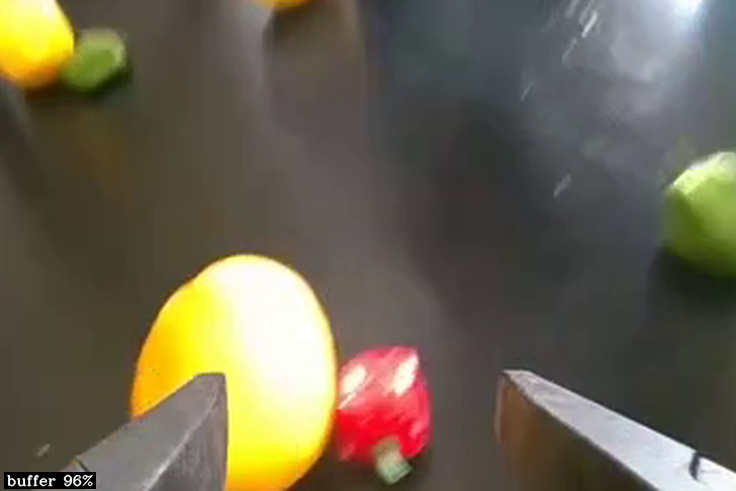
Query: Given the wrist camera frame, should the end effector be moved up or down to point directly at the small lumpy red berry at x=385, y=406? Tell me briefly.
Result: Down, as the camera sees it.
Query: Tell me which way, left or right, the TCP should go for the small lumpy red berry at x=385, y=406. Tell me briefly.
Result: Should be right.
